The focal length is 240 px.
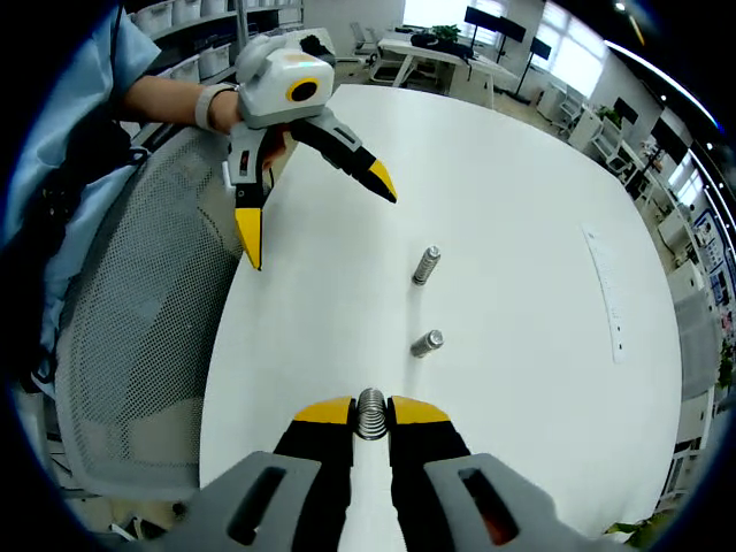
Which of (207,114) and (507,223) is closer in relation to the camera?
(207,114)

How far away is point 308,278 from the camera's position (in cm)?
26.3

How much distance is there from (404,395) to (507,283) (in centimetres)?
19.0

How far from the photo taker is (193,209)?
240 mm

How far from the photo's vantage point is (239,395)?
0.662 feet

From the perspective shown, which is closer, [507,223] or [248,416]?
[248,416]

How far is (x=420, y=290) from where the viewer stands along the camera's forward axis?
267 millimetres

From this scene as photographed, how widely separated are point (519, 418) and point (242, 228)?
332 millimetres

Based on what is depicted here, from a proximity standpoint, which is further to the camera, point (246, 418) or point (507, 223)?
point (507, 223)

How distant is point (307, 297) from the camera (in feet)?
0.833

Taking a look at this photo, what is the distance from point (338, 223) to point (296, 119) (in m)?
0.144

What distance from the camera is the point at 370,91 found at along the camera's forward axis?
519mm

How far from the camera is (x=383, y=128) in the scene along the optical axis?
0.416 m

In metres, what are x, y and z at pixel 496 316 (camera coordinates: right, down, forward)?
(0.146, 0.038, 0.259)

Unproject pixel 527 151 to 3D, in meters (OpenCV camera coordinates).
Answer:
(0.389, -0.336, 0.452)

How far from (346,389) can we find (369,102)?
0.607 metres

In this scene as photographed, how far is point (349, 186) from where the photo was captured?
330mm
